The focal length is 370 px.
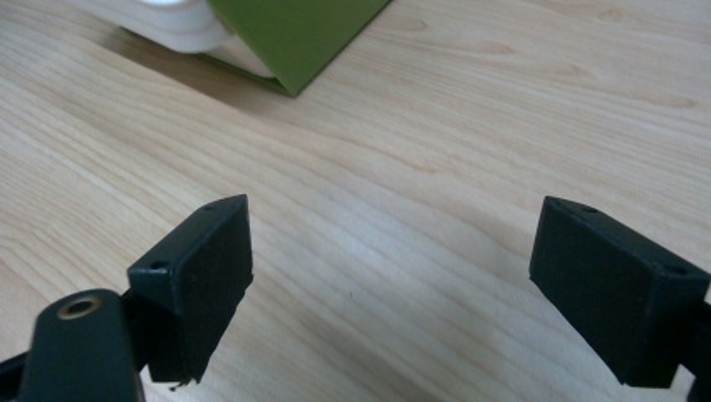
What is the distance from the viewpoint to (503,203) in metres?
0.141

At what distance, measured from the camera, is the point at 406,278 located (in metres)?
0.126

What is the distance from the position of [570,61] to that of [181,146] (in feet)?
0.643

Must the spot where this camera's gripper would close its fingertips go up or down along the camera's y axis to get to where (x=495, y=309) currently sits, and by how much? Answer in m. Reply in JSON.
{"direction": "down", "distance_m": 0.029}

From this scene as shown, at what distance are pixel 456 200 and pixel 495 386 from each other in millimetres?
66

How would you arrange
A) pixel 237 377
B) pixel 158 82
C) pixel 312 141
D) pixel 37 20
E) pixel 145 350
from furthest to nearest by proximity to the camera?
pixel 37 20 → pixel 158 82 → pixel 312 141 → pixel 237 377 → pixel 145 350

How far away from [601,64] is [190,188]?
20.6 cm

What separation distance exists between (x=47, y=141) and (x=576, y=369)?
0.233 meters

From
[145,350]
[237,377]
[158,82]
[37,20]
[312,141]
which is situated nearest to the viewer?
[145,350]

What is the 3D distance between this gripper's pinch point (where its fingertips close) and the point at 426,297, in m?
0.032

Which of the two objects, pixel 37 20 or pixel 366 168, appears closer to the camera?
pixel 366 168

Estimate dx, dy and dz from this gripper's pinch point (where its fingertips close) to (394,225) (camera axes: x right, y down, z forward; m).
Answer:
(0.006, 0.003, 0.026)

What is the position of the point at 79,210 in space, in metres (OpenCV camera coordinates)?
(-0.113, 0.004, 0.148)

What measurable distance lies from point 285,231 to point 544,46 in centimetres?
16.8

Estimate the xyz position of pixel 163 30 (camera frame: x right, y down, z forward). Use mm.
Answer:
(-63, -56, 120)

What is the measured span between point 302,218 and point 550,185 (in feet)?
0.326

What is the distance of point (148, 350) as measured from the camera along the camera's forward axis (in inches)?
2.52

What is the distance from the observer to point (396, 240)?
0.441 ft

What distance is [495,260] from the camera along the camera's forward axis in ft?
0.422

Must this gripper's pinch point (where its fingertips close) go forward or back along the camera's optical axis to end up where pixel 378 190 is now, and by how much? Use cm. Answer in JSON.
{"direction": "forward", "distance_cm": 3.5}

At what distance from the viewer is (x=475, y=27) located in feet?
0.673

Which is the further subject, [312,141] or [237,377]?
[312,141]

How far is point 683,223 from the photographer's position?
13.3 centimetres

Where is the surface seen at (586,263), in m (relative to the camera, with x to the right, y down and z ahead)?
(0.048, 0.013, 0.076)

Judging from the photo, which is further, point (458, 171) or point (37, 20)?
point (37, 20)

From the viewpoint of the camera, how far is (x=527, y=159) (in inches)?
5.98

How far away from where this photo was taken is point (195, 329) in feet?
0.218
